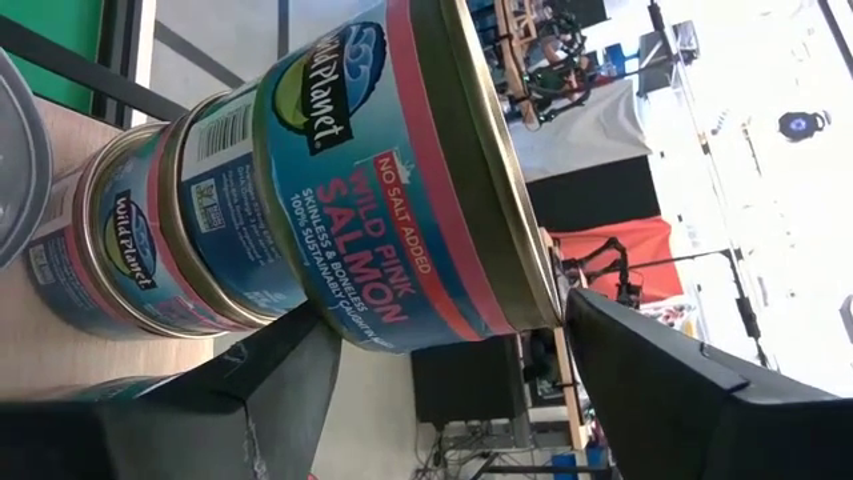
Question: Sideways and up-down adjustment to point the claw at the top salmon can at (387, 174)?
Answer: 1.7 centimeters left, then 3.8 centimeters up

